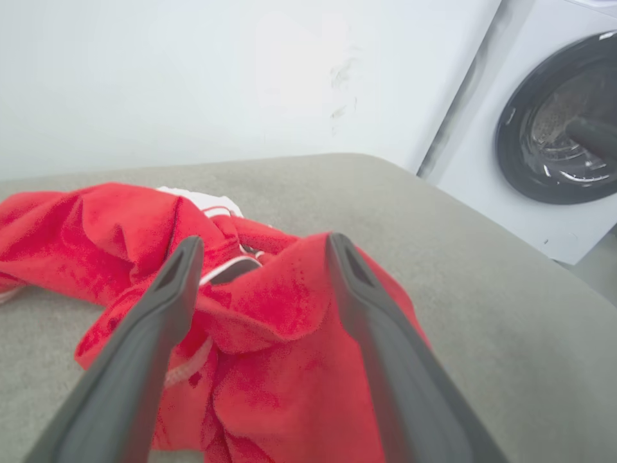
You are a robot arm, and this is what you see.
Question: Would you say the spot at pixel (535, 182) lies more than 90 inches from where the camera is?
Answer: no

Question: Report the depth value at the spot at pixel (522, 348). I need it in inches. Use a full sentence.
Answer: The depth of the spot at pixel (522, 348) is 11.6 inches.

Question: Find the real distance, not the image one, between the white washing machine at (487, 160) and the spot at pixel (157, 247). I need it in inches. Use a full sentence. (Use "missing" if it's out of view.)
Answer: The vector from the white washing machine at (487, 160) to the spot at pixel (157, 247) has a length of 43.8 inches.

